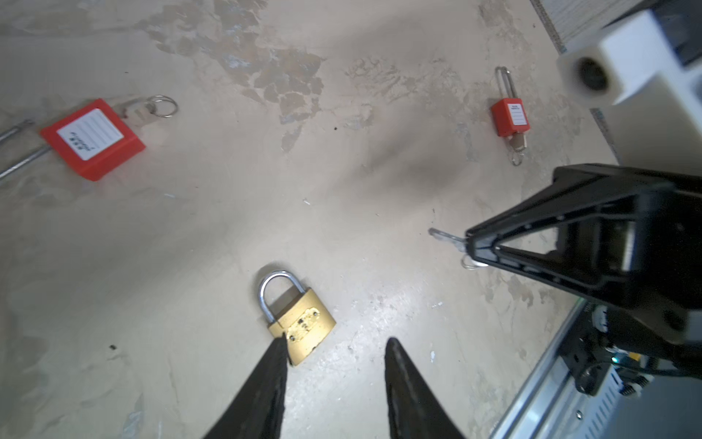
1. If the camera image were mistakenly flipped horizontally, would the small plastic padlock seen at (510,119) appear to the left or right of the gripper?
Left.
2. Suppose the small plastic padlock seen at (510,119) gets packed so it sits right over the brass padlock seen at (305,323). In the photo, does the small plastic padlock seen at (510,119) move left or right?
Left.
3. If each object's y is its pixel distance from the top edge of the image, which is nearer zero, the small plastic padlock seen at (510,119) or the brass padlock seen at (305,323)?
The small plastic padlock.
4. With two side-by-side cameras at this spot, which would have the bigger pixel offset between views: the brass padlock seen at (305,323) or the small plastic padlock seen at (510,119)?
The brass padlock.
